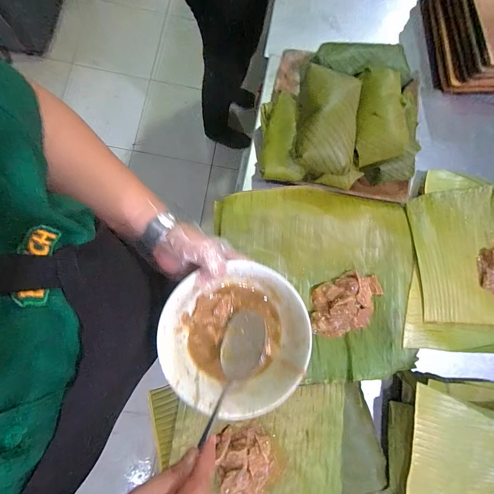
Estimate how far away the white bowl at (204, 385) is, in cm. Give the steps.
Edges: (234, 260), (234, 421)
Actual size ~ 19.3 cm
Size in pixels = 421 - 260 = 161 px
Focal length ~ 270 px
Depth = focal length * actual size / size in pixels = 270 * 19.3 / 161 = 32.4 cm
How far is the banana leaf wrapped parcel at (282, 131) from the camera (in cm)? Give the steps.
Edges: (281, 92), (292, 182)
Actual size ~ 14.9 cm
Size in pixels = sqrt((292 - 281)**2 + (182 - 92)**2) = 91 px
Depth = focal length * actual size / size in pixels = 270 * 14.9 / 91 = 44.2 cm
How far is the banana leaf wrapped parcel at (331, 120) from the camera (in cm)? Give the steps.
Edges: (329, 68), (319, 177)
Actual size ~ 15.8 cm
Size in pixels = sqrt((329 - 319)**2 + (177 - 68)**2) = 109 px
Depth = focal length * actual size / size in pixels = 270 * 15.8 / 109 = 39.1 cm
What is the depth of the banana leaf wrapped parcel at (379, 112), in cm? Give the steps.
Edges: (370, 68), (384, 161)
Actual size ~ 14.1 cm
Size in pixels = sqrt((384 - 370)**2 + (161 - 68)**2) = 94 px
Depth = focal length * actual size / size in pixels = 270 * 14.1 / 94 = 40.5 cm
